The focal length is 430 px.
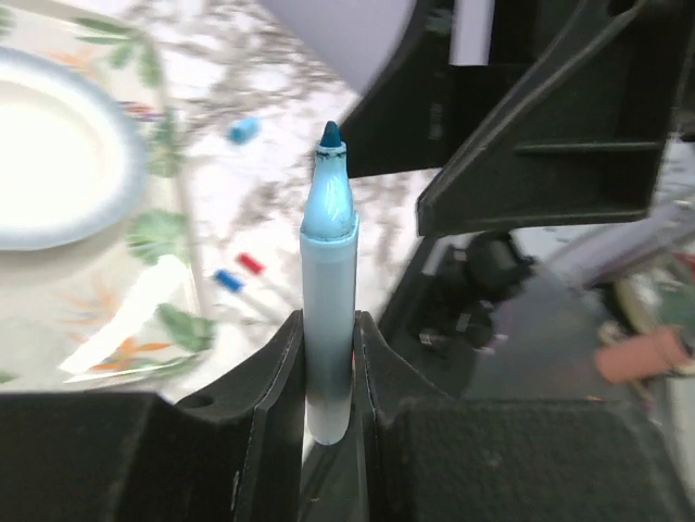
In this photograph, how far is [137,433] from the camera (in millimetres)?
33

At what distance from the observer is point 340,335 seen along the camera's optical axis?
123 millimetres

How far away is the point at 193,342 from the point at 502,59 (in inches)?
13.39

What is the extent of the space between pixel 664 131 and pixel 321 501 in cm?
39.5

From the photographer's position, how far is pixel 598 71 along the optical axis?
0.422ft

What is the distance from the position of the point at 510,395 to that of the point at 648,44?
551 millimetres

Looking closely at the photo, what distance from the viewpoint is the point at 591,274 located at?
813 millimetres

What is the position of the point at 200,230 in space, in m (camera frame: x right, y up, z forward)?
(-0.163, 0.039, 0.462)

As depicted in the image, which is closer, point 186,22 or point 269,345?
point 269,345

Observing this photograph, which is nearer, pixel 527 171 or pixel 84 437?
pixel 84 437

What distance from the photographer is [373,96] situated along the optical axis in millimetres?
196

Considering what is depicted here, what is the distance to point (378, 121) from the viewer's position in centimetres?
20.1

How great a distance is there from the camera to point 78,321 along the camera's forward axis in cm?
35.3

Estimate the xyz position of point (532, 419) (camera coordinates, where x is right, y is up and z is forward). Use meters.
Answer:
(0.014, -0.012, 0.033)

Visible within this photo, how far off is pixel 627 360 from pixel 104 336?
0.775 meters

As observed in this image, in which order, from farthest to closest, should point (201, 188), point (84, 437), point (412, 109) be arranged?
point (201, 188), point (412, 109), point (84, 437)

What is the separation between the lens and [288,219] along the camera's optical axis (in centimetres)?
53.4
